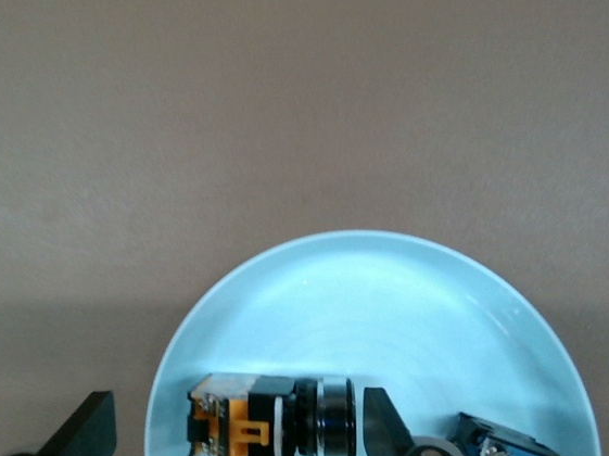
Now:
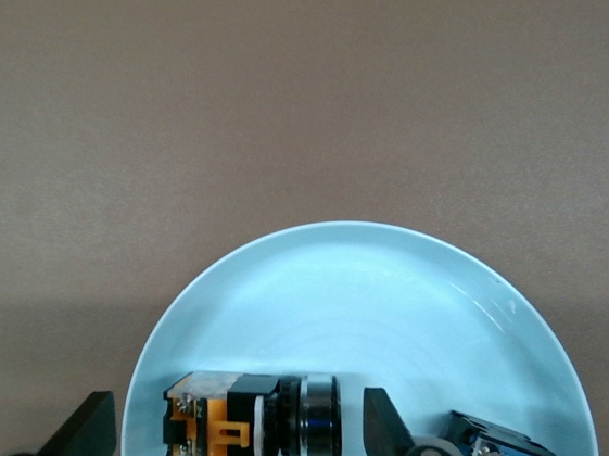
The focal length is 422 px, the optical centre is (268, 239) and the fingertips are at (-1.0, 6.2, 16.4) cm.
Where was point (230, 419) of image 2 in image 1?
[251, 419]
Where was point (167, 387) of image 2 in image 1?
[190, 387]
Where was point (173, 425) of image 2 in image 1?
[196, 423]
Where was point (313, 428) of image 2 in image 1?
[329, 427]
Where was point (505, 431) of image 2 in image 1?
[511, 432]
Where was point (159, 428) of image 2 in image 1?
[182, 426]
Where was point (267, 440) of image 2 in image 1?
[286, 438]
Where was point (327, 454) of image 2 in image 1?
[342, 452]
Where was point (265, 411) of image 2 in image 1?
[284, 411]
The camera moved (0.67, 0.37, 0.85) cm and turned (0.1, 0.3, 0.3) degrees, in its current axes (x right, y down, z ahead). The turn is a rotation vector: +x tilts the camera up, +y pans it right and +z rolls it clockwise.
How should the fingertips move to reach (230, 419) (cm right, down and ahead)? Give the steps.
In image 1: (251, 419)
Lens distortion: small
With the camera's turn undone = (251, 419) rotated by (-0.1, -0.3, -0.3) degrees = (250, 420)
Disparity in x = 250 - 230 = 20 px
Pixels from centre = 250 - 268 = -18 px
Depth = (focal length * move right - pixels from centre * move ahead) / disparity = (422 * 0.67 - (-18) * 0.85) / 20 = (282.74 - (-15.3)) / 20 = 298.04 / 20 = 14.9 cm
Right of the camera = (x - centre x) * depth / focal length = (230 - 268) * 14.9 / 422 = -1.3 cm
Down from the camera = (y - centre y) * depth / focal length = (419 - 239) * 14.9 / 422 = 6.4 cm
From the fingertips = (right, down, depth) - fingertips = (-1.3, 6.4, 14.9) - (-1.0, 6.2, 16.4) = (-0.3, 0.2, -1.5) cm
Between the fingers? yes
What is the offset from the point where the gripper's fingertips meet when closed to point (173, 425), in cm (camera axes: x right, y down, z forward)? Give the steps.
In image 1: (196, 423)
Lens distortion: small
With the camera's turn undone = (196, 423) rotated by (-0.1, -0.3, -0.3) degrees = (195, 424)
Disparity in x = 195 - 173 = 22 px
Pixels from centre = 195 - 268 = -73 px
Depth = (focal length * move right - pixels from centre * move ahead) / disparity = (422 * 0.67 - (-73) * 0.85) / 22 = (282.74 - (-62.05)) / 22 = 344.79 / 22 = 15.7 cm
Right of the camera = (x - centre x) * depth / focal length = (173 - 268) * 15.7 / 422 = -3.5 cm
Down from the camera = (y - centre y) * depth / focal length = (425 - 239) * 15.7 / 422 = 6.9 cm
From the fingertips = (right, down, depth) - fingertips = (-3.5, 6.9, 15.7) - (-1.0, 6.2, 16.4) = (-2.5, 0.7, -0.7) cm
Between the fingers? maybe
